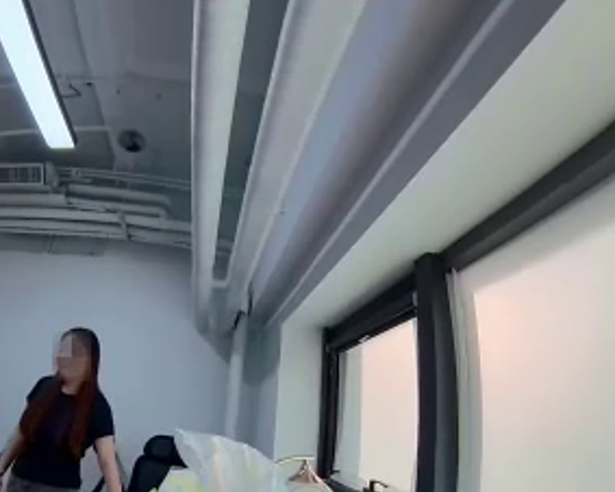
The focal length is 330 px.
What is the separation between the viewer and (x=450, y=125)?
0.701 meters

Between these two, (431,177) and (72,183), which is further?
(72,183)

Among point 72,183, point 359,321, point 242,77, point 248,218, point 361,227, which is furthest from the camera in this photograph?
point 72,183

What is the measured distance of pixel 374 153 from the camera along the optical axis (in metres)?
1.052

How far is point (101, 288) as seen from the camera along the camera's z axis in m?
2.627

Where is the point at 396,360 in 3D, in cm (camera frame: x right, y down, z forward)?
(37.5, 44.4, 128.4)

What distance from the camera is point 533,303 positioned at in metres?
0.776

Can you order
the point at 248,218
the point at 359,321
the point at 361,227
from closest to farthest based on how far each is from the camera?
the point at 361,227 → the point at 248,218 → the point at 359,321

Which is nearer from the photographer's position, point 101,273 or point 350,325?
point 350,325

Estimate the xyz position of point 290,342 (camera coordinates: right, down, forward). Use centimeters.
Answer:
(-8.8, 52.8, 176.9)

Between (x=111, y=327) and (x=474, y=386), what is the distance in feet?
9.001

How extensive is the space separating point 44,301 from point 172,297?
123.1 centimetres

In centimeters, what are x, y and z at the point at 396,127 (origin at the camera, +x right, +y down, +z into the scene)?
(24.6, -33.1, 94.6)

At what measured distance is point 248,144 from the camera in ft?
8.546

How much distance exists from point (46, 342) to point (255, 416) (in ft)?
6.511

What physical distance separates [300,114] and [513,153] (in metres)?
0.511

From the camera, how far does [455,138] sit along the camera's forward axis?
69.3cm

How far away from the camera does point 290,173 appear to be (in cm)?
108.4

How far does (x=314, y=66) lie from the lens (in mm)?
783

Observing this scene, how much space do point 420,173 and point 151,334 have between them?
255.1 centimetres

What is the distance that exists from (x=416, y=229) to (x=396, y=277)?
33.5 centimetres

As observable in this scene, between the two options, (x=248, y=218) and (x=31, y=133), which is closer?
(x=248, y=218)

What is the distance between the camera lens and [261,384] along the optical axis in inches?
86.39
